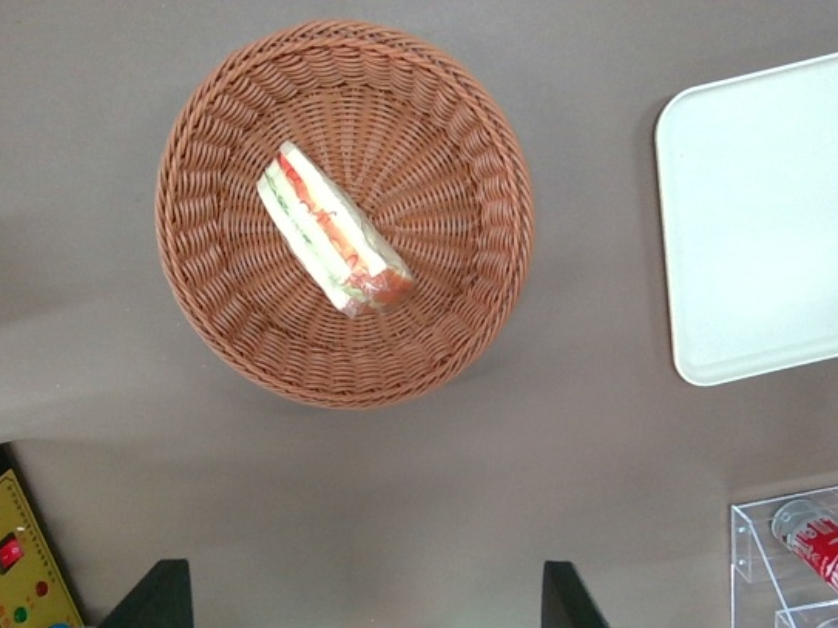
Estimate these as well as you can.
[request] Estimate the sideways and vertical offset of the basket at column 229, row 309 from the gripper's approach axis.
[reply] Left 5.7 in, then up 2.1 in.
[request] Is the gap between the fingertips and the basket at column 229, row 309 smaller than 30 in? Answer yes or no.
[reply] Yes.
